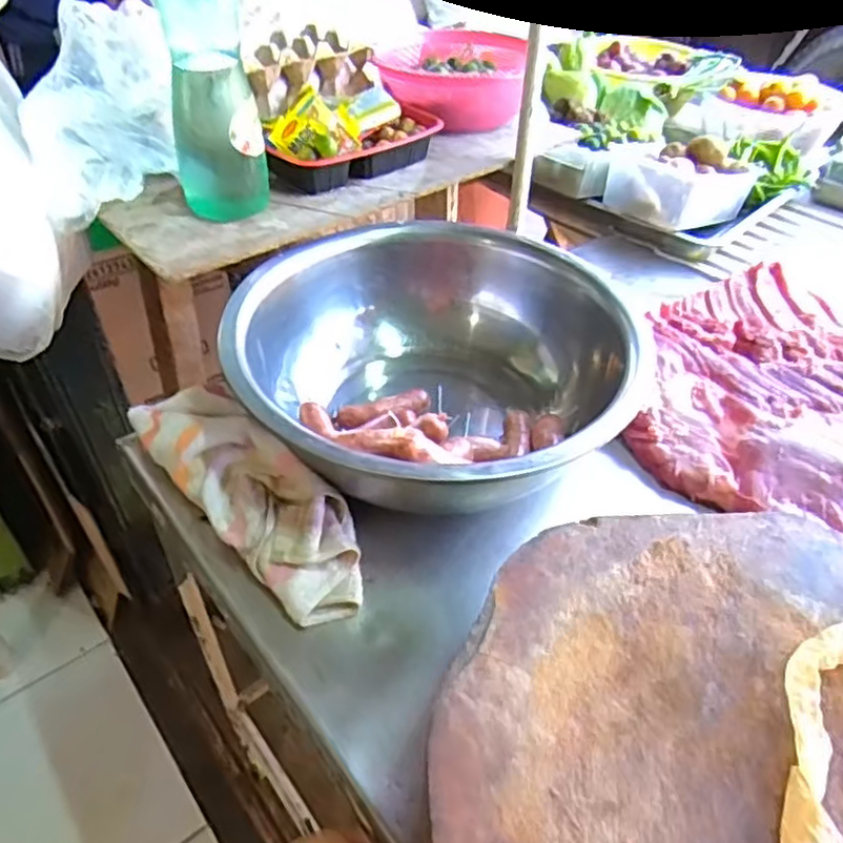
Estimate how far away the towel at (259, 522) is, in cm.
61.2
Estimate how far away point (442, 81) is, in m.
0.920
